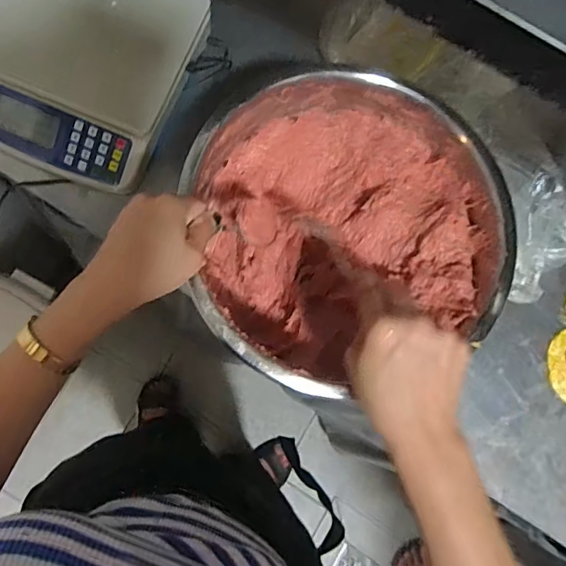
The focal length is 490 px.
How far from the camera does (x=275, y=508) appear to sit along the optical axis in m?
1.226

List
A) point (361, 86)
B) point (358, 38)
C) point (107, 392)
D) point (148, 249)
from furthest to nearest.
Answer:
point (107, 392) → point (358, 38) → point (361, 86) → point (148, 249)

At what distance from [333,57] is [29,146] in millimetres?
348

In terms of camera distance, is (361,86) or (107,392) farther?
(107,392)

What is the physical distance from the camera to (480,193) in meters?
0.476

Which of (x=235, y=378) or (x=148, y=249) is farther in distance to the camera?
(x=235, y=378)

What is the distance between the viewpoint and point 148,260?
328 mm

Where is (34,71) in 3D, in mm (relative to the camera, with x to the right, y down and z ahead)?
(-259, -220, 457)

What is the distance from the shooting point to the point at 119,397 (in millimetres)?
1216

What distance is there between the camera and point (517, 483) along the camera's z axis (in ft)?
1.821

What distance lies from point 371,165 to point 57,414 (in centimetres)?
102.4

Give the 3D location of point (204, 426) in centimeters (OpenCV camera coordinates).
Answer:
(-21.1, 36.0, 126.5)

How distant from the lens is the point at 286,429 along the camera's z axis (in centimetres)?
128.3

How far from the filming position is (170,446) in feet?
4.064

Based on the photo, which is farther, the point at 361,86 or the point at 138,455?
the point at 138,455

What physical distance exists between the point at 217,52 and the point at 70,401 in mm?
963

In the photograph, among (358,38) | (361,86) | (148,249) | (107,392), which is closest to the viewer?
(148,249)

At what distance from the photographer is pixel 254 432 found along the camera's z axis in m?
1.275

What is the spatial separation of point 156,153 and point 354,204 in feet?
0.732

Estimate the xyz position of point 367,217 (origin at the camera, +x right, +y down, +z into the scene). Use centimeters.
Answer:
(7.9, -6.7, 49.7)

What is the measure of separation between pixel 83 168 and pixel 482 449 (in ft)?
1.639

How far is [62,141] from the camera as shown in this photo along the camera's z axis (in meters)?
0.474

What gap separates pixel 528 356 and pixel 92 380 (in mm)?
986
